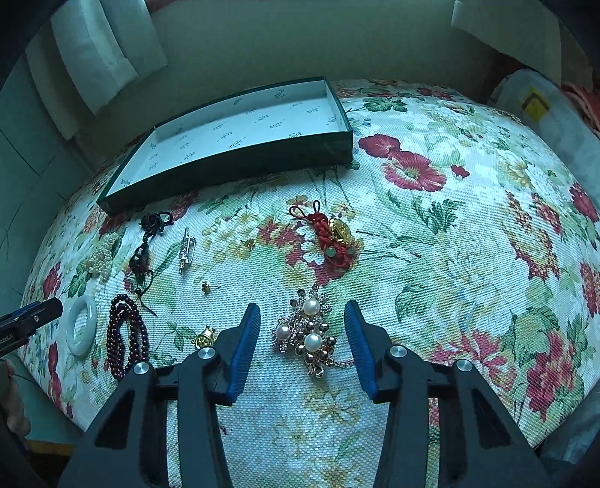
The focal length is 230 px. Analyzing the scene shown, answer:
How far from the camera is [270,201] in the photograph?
19.2 centimetres

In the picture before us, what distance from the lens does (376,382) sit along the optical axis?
63 mm

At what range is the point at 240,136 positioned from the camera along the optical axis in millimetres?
270

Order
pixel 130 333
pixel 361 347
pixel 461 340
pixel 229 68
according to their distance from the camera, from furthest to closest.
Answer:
pixel 229 68
pixel 130 333
pixel 461 340
pixel 361 347

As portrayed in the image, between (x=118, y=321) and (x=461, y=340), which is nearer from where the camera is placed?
(x=461, y=340)

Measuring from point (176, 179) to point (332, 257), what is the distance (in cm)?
17.9

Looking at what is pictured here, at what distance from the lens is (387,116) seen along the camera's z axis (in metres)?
0.253

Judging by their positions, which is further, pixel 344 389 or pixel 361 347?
pixel 344 389

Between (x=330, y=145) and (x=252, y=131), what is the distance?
143 mm

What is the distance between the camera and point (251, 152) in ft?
0.618

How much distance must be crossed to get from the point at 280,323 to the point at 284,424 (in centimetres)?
6.0

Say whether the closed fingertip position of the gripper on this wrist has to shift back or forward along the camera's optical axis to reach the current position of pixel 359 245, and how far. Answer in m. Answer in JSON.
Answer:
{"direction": "forward", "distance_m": 0.026}

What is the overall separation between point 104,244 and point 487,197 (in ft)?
1.323

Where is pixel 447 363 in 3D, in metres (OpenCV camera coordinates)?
(0.084, 0.065, 0.102)

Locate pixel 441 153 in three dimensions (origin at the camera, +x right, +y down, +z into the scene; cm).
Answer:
(14.9, -10.4, 19.8)

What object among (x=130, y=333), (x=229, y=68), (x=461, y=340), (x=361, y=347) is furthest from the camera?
(x=229, y=68)

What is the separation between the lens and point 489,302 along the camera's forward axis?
114 millimetres

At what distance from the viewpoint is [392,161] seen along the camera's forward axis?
198 mm

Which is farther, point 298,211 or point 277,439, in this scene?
point 298,211

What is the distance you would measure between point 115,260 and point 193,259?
0.399 feet

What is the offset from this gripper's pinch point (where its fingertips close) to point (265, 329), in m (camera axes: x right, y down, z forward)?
(-0.024, 0.011, 0.005)

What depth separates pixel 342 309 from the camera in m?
0.133

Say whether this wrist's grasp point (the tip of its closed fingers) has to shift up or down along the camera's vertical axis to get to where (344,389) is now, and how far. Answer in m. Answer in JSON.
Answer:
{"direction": "down", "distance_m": 0.039}

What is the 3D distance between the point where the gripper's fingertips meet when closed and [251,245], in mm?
69

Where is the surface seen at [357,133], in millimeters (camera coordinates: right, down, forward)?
(63, -135, 234)

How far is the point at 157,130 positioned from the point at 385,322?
1.554ft

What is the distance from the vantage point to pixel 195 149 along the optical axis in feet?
0.915
